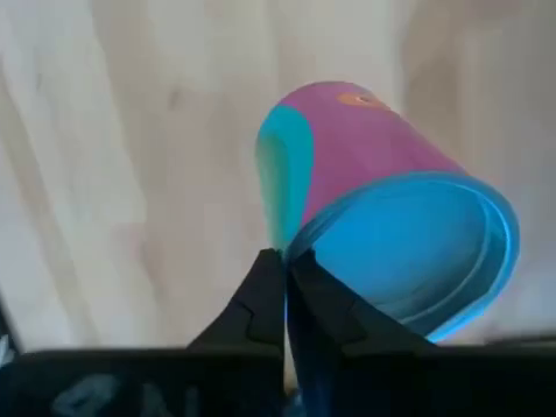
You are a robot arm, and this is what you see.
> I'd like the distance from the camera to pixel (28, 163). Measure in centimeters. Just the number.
32.6
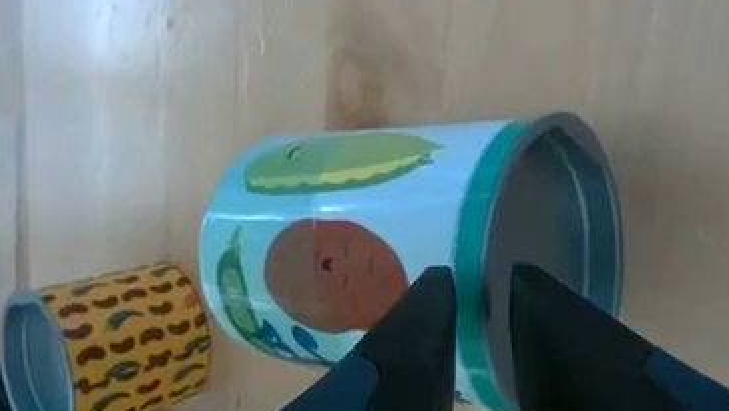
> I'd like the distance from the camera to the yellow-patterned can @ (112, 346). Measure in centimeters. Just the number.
25.2
